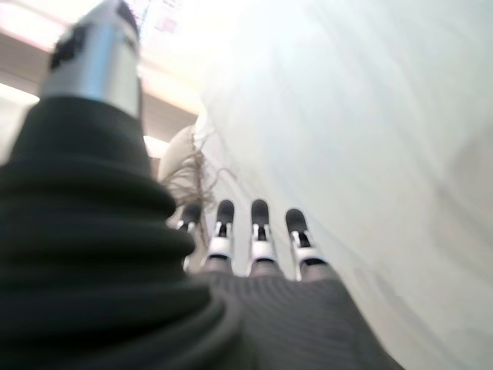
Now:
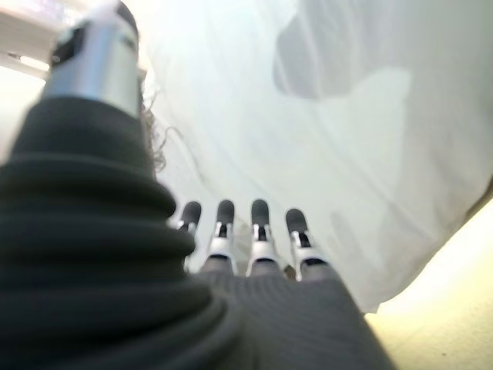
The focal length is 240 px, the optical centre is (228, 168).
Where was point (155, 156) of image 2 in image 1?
[205, 195]
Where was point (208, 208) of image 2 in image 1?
hidden
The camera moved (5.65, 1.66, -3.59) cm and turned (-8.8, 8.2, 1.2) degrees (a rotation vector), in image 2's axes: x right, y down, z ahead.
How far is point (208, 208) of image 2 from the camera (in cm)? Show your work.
Match in image 1: hidden, so can't triangulate
Depth by eye ≈ 58.7 cm
